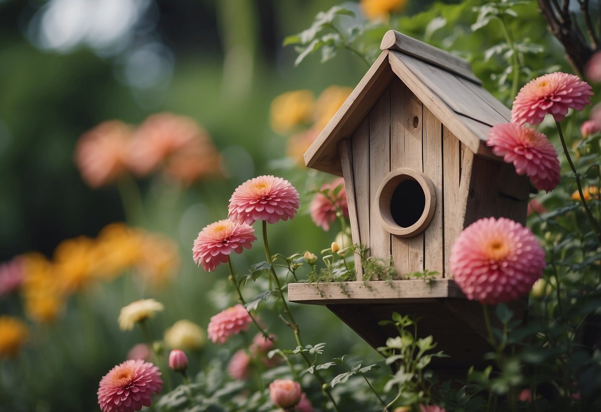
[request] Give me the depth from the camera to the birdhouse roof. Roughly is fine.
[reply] 694 millimeters
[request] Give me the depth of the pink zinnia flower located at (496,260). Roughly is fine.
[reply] 595 millimeters
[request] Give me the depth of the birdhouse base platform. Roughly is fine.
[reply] 720 millimeters
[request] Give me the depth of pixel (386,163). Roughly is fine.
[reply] 735 millimeters
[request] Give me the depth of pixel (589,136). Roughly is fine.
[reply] 793 millimeters
